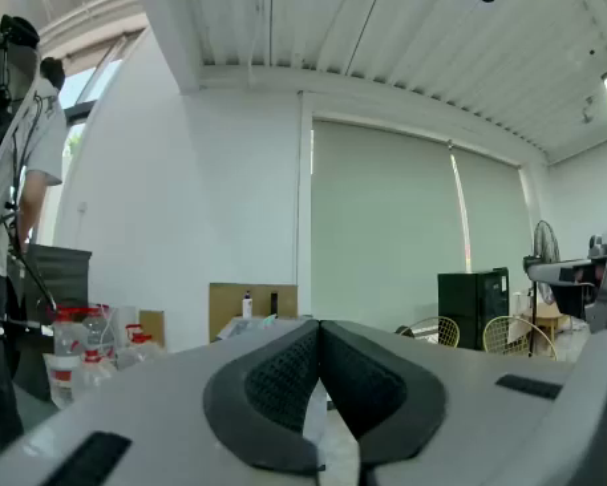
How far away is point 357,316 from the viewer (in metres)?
1.623

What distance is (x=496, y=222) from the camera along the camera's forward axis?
77.22 inches

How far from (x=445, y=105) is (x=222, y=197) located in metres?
2.591

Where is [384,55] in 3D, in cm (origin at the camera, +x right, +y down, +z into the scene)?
(70.2, -165.3, 124.3)

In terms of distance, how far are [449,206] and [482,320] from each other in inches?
52.81

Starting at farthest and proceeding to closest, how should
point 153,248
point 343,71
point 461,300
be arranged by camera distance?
point 343,71
point 153,248
point 461,300

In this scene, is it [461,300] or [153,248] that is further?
[153,248]

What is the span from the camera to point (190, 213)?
1372 millimetres

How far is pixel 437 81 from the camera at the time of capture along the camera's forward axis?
1.419m

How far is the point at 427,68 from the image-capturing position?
1291 mm

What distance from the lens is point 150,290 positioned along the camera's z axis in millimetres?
1278

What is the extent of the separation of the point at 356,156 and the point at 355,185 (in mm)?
315

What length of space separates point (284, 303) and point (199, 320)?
61.5 cm

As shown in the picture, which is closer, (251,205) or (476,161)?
(251,205)

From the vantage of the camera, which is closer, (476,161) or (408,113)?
(408,113)

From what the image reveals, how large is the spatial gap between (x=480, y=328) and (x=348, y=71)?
2391 mm

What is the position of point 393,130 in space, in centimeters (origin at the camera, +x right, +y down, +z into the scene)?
(98.3, -121.9, 185.5)

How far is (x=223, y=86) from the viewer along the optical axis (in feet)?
4.856

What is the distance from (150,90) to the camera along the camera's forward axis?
1.401 meters

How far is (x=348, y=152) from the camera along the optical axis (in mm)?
1771

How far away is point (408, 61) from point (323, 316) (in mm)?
2410

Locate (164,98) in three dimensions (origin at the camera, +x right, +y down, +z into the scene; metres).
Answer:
(-1.354, -1.326, 1.413)

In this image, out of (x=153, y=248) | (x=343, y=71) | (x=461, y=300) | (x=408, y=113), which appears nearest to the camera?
(x=461, y=300)
